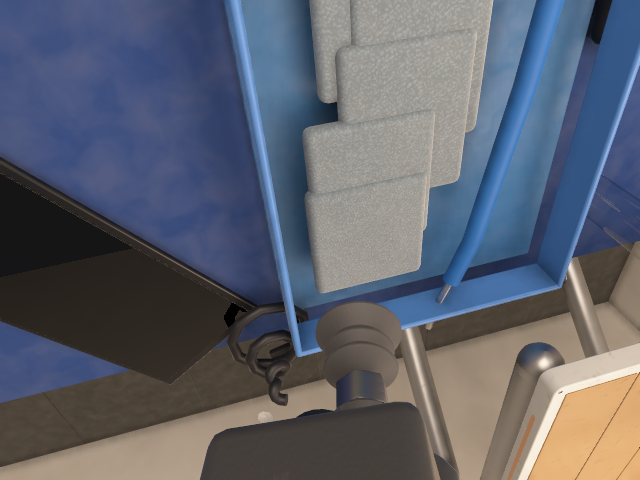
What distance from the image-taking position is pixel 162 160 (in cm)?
44.4

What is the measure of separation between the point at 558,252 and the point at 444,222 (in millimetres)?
150

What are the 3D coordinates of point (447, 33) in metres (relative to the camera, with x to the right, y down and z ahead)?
(0.109, -0.176, 0.390)

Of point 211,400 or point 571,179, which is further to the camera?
point 211,400

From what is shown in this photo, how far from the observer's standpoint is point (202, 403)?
6.264ft

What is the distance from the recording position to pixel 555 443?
54.6cm

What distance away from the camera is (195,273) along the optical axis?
1.732 feet

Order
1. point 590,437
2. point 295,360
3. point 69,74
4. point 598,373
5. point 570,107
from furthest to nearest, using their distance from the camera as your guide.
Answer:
point 295,360 > point 590,437 > point 570,107 > point 598,373 > point 69,74

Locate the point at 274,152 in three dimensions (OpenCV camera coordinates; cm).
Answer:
(-4.6, -8.9, 46.2)

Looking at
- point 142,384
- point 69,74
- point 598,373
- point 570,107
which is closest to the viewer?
point 69,74

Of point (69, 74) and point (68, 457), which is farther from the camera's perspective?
point (68, 457)

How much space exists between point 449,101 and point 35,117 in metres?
0.368

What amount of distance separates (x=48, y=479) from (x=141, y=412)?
1.354 ft

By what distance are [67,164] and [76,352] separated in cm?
26.1

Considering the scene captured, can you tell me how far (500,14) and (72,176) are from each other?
17.09 inches

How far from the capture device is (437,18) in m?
0.382

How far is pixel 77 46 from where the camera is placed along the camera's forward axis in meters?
0.369

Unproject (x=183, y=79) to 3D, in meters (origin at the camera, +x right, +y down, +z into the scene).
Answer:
(-0.121, -0.142, 0.404)

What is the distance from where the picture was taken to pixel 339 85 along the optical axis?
39.5 cm

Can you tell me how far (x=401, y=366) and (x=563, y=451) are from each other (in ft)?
4.914

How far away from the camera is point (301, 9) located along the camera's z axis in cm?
38.9

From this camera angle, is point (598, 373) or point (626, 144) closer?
point (598, 373)

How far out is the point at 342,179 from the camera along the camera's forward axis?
44.5 cm
